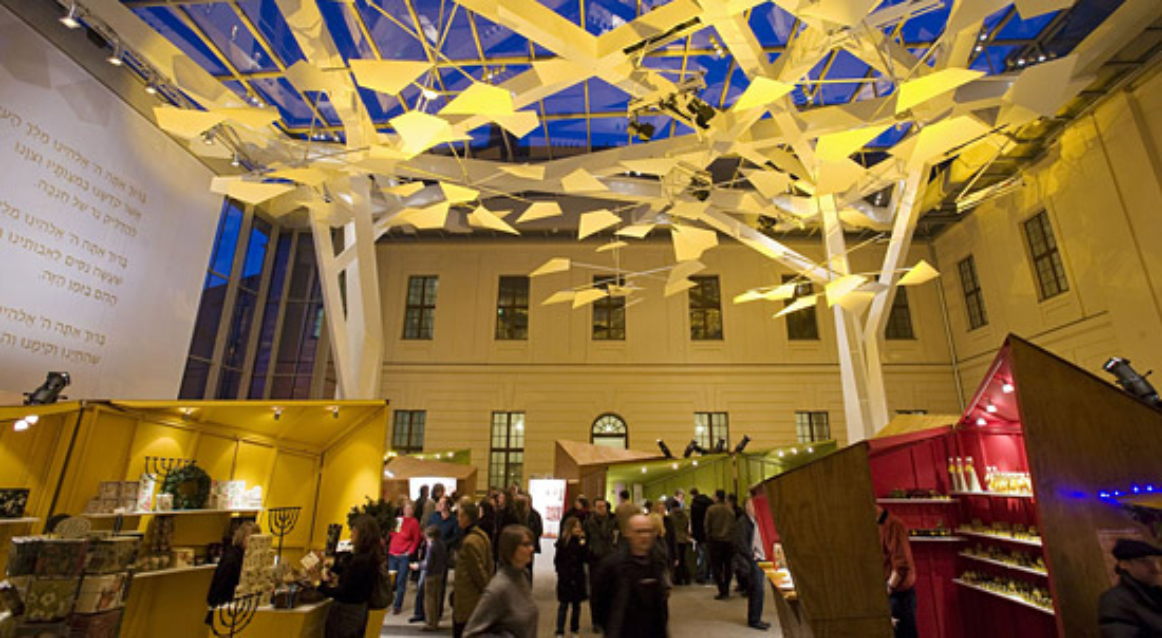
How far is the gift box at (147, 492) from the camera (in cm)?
440.2
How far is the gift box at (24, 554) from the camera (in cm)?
266.8
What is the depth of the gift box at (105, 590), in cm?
278.6
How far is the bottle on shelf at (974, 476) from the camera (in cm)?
511.7
